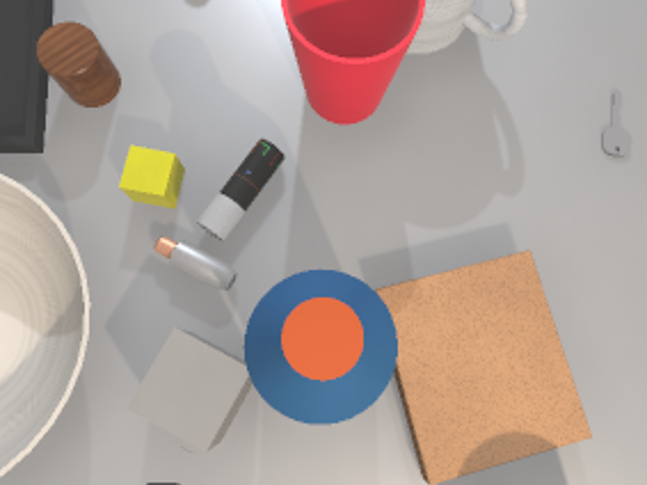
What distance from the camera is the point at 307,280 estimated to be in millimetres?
251

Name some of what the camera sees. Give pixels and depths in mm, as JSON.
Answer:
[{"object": "cube", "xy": [193, 390], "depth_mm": 310}, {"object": "battery", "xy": [241, 191], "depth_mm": 366}, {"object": "bottle", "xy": [321, 346], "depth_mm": 204}, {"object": "plug", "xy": [197, 264], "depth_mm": 357}, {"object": "cup", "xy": [350, 19], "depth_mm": 374}, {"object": "box", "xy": [481, 367], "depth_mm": 340}]

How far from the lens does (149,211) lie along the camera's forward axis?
384mm

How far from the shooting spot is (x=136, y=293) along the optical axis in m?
0.37

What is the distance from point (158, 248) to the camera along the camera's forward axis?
364 mm

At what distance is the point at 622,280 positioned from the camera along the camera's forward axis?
37.7cm
